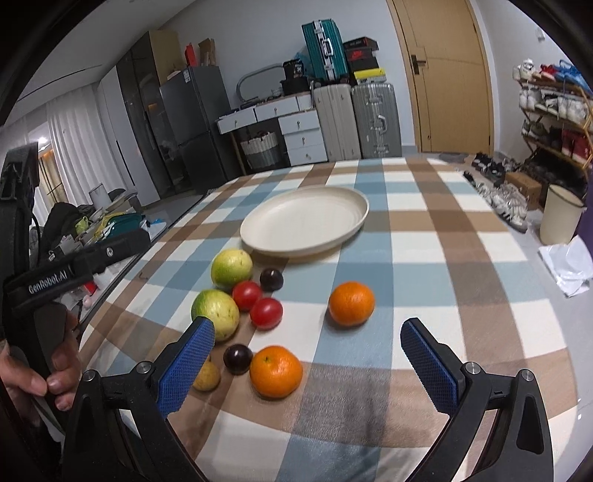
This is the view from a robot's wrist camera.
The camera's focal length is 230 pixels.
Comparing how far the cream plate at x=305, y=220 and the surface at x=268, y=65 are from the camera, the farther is the surface at x=268, y=65.
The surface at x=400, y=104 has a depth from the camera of 68.4 in.
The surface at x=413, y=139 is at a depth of 76.8 in.
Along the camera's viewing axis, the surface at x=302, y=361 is 7.2 in out.
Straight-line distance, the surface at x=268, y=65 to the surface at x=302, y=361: 102.9 in.
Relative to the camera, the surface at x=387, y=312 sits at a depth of 8.0 in.
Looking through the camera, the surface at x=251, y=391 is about 6.5 in away.
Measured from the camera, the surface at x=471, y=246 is 9.5 in away.
